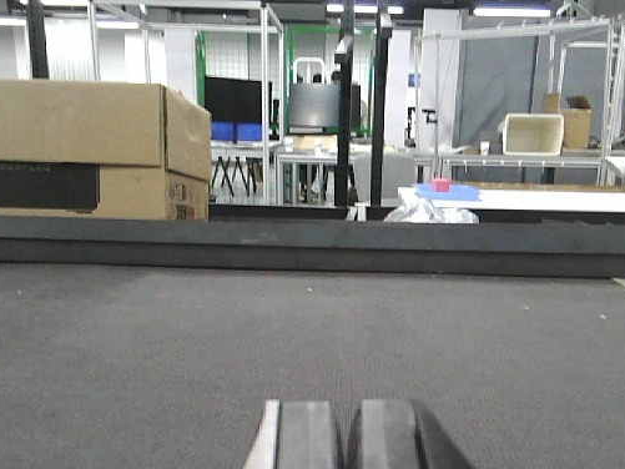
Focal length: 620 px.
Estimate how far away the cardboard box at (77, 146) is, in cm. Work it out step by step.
Physical size ≈ 20.7 cm
Edges: (75, 215), (79, 83)
Size in the image = √((79 - 75)² + (215 - 83)²) = 132 px
Distance = focal length × physical size / size in the image = 620 × 20.7 / 132 = 97.2 cm
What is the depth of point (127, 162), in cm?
98.5
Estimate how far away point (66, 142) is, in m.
0.982
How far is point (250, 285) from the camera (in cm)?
90.8
